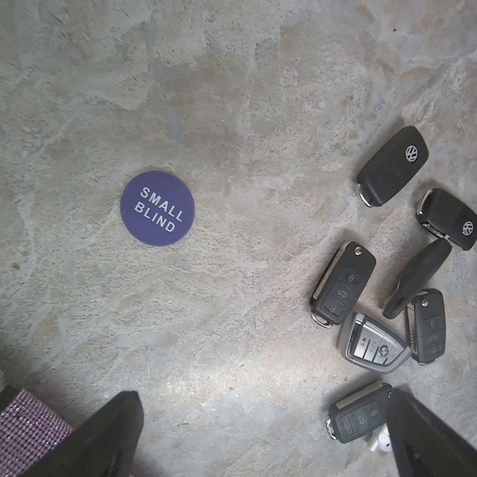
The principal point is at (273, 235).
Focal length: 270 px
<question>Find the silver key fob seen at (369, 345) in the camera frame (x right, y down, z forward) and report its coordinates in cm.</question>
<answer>[8.9, 7.8, 22.9]</answer>
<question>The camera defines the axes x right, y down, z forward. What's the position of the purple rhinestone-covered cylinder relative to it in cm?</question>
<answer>[-13.3, 9.5, 14.8]</answer>
